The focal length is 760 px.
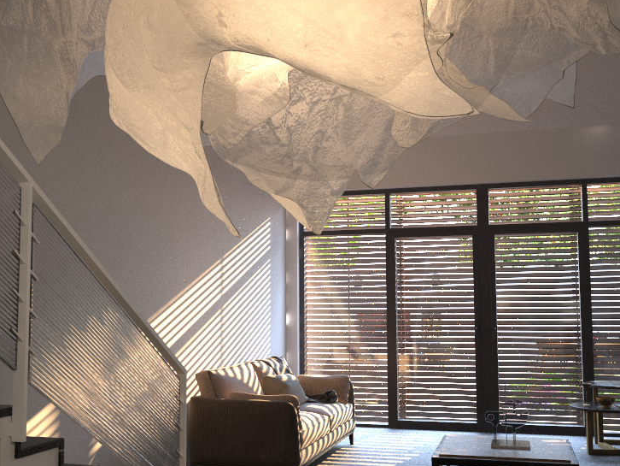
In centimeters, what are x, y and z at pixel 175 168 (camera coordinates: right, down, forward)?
(-115, -55, 647)

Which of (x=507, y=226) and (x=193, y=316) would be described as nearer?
(x=193, y=316)

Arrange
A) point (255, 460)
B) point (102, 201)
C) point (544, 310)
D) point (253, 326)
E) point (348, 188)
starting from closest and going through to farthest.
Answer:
point (102, 201) < point (255, 460) < point (253, 326) < point (544, 310) < point (348, 188)

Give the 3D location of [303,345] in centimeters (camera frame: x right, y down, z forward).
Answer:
(-8, 141, 947)

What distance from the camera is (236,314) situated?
306 inches

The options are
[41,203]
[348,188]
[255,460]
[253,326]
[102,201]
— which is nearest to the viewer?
[41,203]

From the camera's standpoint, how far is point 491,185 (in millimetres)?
9073

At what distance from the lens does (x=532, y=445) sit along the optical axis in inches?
240

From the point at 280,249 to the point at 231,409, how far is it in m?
3.54

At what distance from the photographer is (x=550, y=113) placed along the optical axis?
7881mm

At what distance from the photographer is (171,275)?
20.7 ft

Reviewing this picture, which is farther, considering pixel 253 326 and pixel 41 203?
pixel 253 326

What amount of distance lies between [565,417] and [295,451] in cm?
413

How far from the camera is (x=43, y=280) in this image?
3.01m

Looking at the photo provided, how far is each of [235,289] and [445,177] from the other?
3.02 meters

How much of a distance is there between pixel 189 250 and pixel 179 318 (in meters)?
0.63

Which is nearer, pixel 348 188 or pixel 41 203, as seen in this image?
pixel 41 203

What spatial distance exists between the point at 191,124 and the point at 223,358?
22.4 ft

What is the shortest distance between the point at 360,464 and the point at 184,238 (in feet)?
8.54

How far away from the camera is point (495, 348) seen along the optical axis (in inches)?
349

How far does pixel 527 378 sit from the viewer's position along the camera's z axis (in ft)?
28.9

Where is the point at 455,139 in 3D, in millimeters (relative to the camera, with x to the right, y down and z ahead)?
(1743, -1114, 9136)

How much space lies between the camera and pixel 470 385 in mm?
8960
